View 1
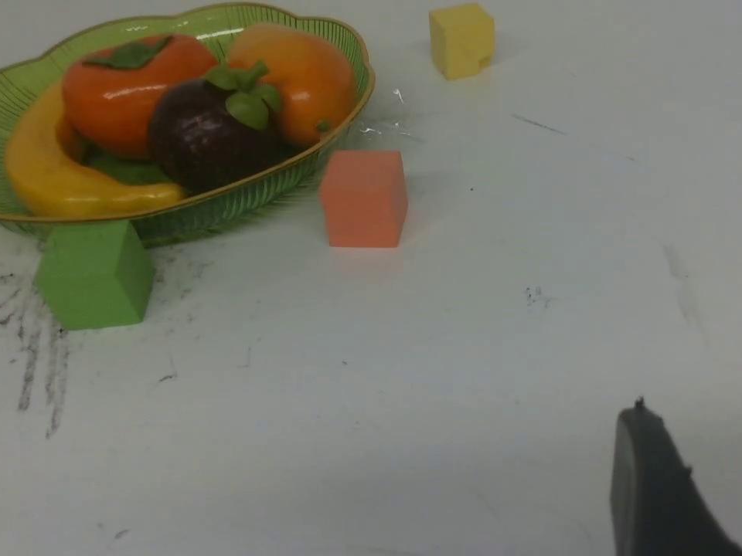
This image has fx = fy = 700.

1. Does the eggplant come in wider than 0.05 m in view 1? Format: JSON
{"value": true}
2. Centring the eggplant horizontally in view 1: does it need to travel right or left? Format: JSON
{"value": "right"}
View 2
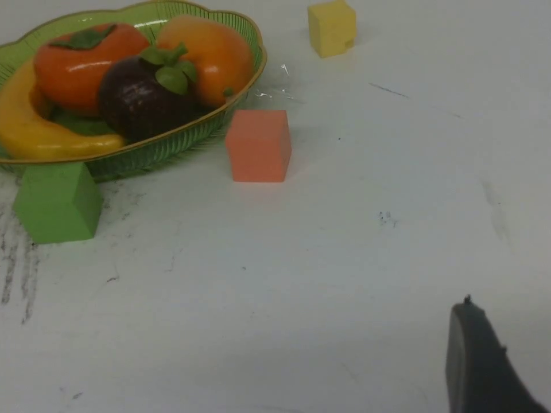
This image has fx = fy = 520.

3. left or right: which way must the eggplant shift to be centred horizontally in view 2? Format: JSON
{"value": "right"}
